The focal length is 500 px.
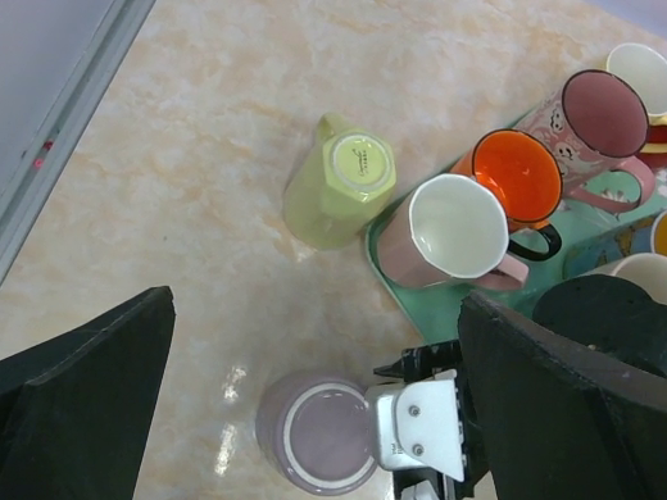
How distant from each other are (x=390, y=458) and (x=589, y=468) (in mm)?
200

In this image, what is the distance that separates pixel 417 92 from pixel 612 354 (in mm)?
383

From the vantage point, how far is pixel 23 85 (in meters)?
0.43

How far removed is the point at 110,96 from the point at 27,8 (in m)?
0.10

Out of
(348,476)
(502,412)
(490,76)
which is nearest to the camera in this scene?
(502,412)

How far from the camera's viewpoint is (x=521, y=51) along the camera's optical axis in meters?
0.60

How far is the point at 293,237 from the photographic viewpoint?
47.3 cm

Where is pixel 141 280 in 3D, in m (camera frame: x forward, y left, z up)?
(0.429, 0.167, -0.026)

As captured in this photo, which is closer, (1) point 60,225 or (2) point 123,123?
(1) point 60,225

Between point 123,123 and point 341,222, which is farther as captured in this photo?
point 123,123

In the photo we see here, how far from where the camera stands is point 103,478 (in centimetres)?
10.1

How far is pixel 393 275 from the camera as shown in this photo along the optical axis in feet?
1.46

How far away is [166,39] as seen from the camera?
1.605ft

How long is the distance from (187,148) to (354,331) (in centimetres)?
23.3

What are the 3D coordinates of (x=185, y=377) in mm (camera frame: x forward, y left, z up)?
(419, 125, -108)

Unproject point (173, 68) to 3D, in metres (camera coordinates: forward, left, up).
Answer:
(0.484, 0.158, 0.180)

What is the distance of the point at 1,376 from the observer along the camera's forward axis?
0.08 m

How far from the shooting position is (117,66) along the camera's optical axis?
474mm

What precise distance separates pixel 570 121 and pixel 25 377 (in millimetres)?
454

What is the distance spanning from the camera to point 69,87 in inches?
19.73

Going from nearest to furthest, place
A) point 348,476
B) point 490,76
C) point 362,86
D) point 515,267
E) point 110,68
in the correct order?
point 348,476
point 515,267
point 110,68
point 362,86
point 490,76
